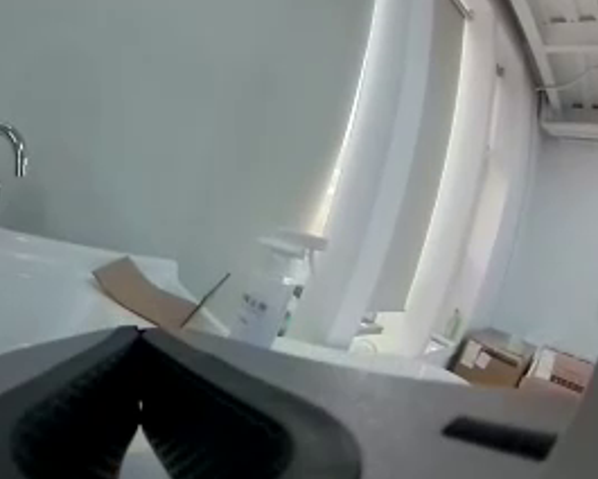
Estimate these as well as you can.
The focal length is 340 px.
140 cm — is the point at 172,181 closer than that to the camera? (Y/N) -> Y.
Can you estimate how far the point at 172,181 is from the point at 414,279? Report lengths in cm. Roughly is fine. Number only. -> 177
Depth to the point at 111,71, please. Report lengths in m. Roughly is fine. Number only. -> 0.72
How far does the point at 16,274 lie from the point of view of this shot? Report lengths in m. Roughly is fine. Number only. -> 0.48
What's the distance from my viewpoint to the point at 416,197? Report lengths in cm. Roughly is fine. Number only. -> 205
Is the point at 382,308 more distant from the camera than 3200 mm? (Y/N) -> N.
